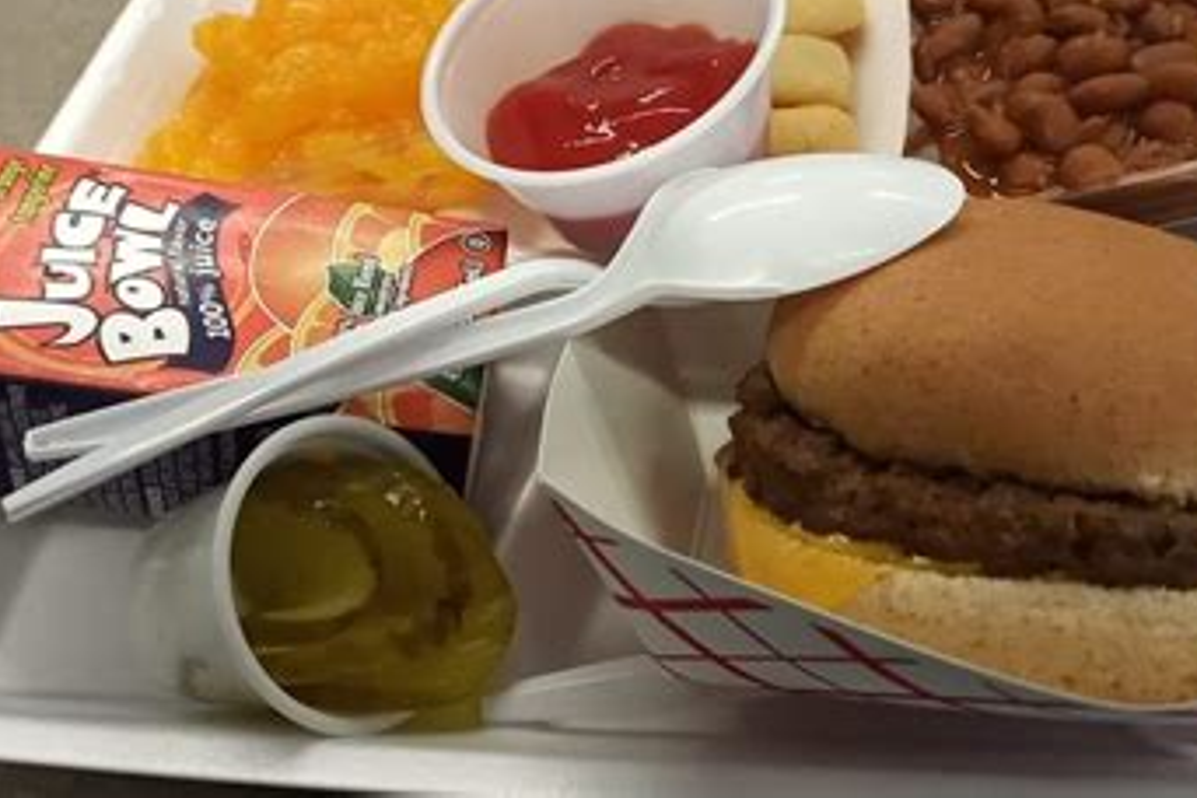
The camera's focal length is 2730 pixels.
Guess the length of the plastic spoon seen at (649,267). ~0.148 metres
How far do you reckon the bottom bun seen at (1104,621) is from the plastic spoon seen at (649,267)? ~0.086 metres
Quick one: depth of the plastic spoon seen at (649,267)? ~0.405 metres
which one is more distant the juice box seen at (141,316) or the hamburger bun seen at (1107,428) the juice box
